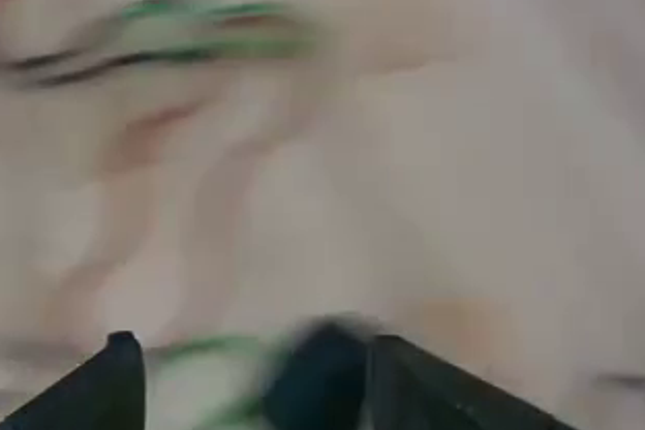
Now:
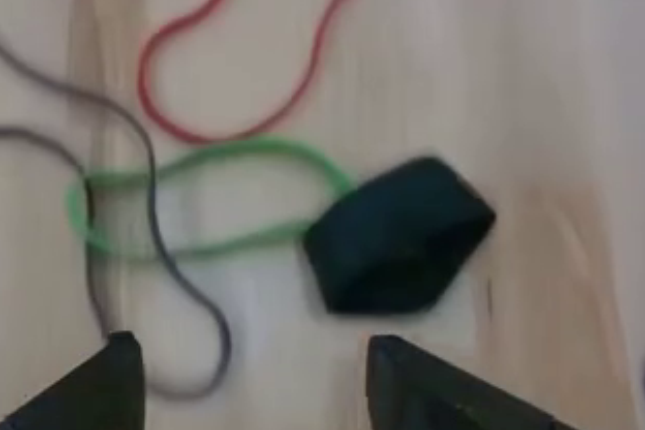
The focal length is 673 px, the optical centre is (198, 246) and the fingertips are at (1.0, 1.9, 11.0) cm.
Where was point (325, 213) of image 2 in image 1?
[272, 384]
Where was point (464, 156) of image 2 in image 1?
[364, 303]
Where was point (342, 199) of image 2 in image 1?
[284, 366]
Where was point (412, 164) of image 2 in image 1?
[325, 326]
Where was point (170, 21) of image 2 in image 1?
[75, 268]
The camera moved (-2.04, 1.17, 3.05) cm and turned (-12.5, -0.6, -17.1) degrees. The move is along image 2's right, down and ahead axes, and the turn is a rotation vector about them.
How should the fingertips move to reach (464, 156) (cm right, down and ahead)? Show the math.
In image 1: (364, 303)
Lens distortion: small
With the camera's turn undone = (364, 303) rotated by (12.5, 0.6, 17.1) degrees = (369, 205)
Disparity in x = 369 - 464 = -95 px
Pixels from centre = 369 - 198 = 171 px
Depth = (focal length * move right - pixels from centre * move ahead) / disparity = (673 * (-2.04) - 171 * 3.05) / (-95) = (-1372.92 - 521.55) / (-95) = -1894.47 / (-95) = 19.9 cm
Right of the camera = (x - centre x) * depth / focal length = (464 - 198) * 19.9 / 673 = 7.9 cm
Down from the camera = (y - centre y) * depth / focal length = (156 - 246) * 19.9 / 673 = -2.7 cm
From the fingertips = (right, down, depth) - fingertips = (7.9, -2.7, 19.9) - (1.0, 1.9, 11.0) = (6.9, -4.6, 8.9) cm
Would the fingertips close on that exact spot? no
